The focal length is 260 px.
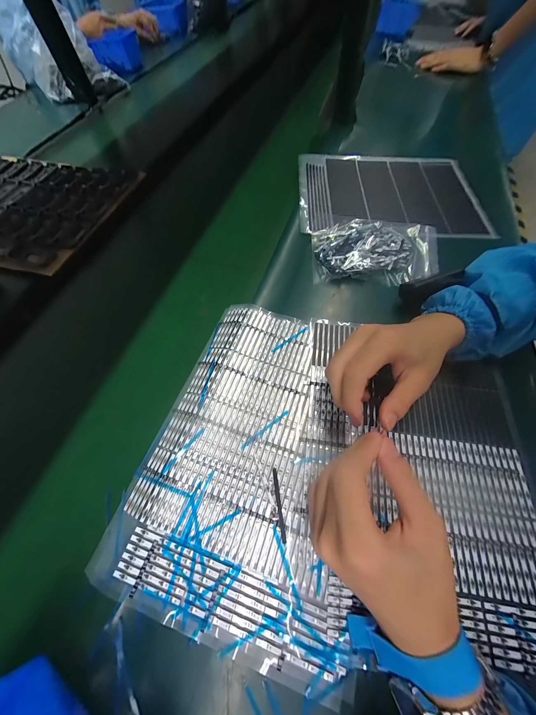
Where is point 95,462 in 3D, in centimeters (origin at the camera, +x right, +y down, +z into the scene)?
(-30.4, 18.5, 45.2)

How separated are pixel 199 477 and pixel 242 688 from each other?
0.149 metres

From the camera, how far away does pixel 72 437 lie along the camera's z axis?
45.5 centimetres

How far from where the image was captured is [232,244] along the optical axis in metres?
0.649

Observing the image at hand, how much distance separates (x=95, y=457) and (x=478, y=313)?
0.597 meters

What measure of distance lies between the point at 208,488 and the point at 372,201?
0.626 meters

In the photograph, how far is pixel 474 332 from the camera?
26.3 centimetres

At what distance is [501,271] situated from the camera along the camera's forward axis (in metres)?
0.302

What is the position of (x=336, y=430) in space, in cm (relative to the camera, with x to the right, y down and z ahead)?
(7.2, 7.6, 27.0)

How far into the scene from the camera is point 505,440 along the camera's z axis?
27.0 cm

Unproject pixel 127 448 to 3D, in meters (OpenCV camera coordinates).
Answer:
(-0.267, 0.173, 0.488)

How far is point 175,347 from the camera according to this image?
0.573m

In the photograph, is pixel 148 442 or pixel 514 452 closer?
pixel 514 452

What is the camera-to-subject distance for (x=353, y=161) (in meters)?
0.506

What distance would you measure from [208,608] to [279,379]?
20.8 cm

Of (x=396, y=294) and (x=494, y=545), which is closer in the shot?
(x=494, y=545)

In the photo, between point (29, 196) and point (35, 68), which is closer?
point (29, 196)

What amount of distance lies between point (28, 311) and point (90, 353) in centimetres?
11.5

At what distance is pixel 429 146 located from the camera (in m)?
0.783

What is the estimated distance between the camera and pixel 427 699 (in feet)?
0.493

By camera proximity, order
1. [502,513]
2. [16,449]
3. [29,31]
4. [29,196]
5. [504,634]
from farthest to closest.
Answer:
1. [29,31]
2. [29,196]
3. [16,449]
4. [502,513]
5. [504,634]

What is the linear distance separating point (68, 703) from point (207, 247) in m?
0.713

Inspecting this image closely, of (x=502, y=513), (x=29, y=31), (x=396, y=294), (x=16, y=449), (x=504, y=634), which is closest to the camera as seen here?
(x=504, y=634)
